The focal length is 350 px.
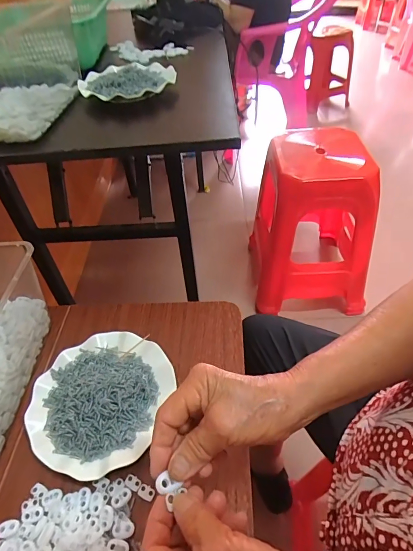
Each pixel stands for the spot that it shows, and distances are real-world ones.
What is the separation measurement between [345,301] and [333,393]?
96.9 centimetres

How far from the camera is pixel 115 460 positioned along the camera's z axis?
39.9cm

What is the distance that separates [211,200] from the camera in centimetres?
184.0

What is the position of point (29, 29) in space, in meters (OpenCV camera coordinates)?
(-0.372, -0.517, 0.747)

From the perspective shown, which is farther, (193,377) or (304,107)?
(304,107)

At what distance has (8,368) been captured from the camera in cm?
45.9

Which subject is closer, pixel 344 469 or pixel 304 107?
pixel 344 469

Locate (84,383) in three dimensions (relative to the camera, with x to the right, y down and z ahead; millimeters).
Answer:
(-149, 133, 435)

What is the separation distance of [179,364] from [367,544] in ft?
0.987

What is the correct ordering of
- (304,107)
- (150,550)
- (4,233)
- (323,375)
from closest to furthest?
(150,550) → (323,375) → (4,233) → (304,107)

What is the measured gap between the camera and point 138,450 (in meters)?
0.408

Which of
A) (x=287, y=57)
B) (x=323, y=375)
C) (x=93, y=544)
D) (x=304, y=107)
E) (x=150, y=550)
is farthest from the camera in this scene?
(x=304, y=107)

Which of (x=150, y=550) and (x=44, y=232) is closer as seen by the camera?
(x=150, y=550)

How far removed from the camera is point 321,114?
2.375m

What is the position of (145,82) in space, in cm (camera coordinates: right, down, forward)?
(-11.2, -35.5, 65.2)

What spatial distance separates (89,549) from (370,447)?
0.959 ft

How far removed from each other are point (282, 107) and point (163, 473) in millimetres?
2229

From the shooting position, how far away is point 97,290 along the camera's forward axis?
176.6cm

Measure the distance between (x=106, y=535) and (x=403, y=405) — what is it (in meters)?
0.320

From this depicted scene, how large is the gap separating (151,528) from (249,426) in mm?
94

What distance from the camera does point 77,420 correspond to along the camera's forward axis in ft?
1.384

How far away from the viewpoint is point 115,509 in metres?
0.381

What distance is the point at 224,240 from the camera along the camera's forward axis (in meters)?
1.866
